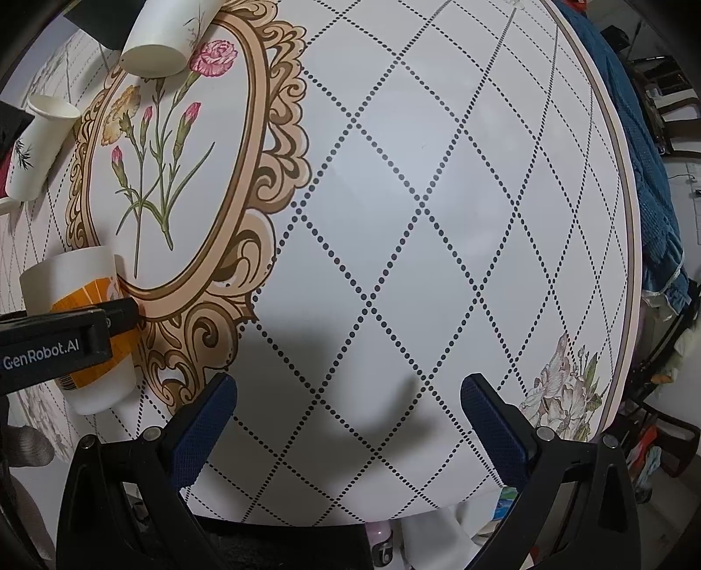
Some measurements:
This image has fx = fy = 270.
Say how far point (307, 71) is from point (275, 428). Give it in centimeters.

Straight line: 29.1 centimetres.

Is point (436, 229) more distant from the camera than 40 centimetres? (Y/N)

N

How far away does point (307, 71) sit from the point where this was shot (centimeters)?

It's roughly 15.5 centimetres from the lens.

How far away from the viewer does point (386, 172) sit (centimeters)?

Depth: 17.3 centimetres.

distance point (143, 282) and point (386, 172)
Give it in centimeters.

Close to 20.6 centimetres.

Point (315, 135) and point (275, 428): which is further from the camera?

Point (275, 428) is deeper.

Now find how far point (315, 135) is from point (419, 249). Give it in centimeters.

roughly 11.1 centimetres

